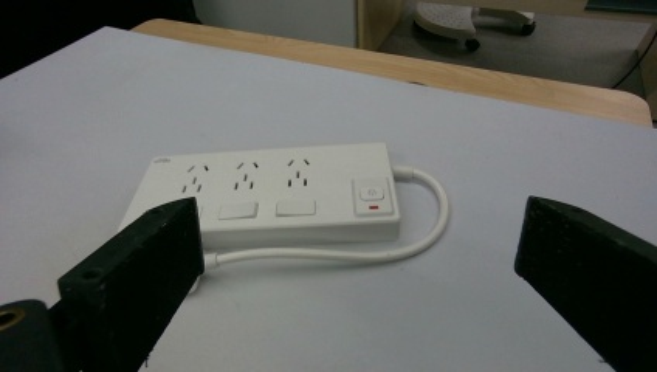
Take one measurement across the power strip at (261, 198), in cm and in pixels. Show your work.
Physical size ≈ 20.9 cm
Edge pixels: (129, 207), (394, 190)
Size in pixels = √((394 - 129)² + (207 - 190)²) = 266 px
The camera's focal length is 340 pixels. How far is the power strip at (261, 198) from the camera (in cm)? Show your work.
Distance from the camera = focal length × physical size / size in pixels = 340 × 20.9 / 266 = 26.7 cm
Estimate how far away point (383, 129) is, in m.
0.346
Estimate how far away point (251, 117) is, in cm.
37.8
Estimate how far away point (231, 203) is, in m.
0.260
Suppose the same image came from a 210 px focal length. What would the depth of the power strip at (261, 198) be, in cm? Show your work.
Distance from the camera = focal length × physical size / size in pixels = 210 × 20.9 / 266 = 16.5 cm
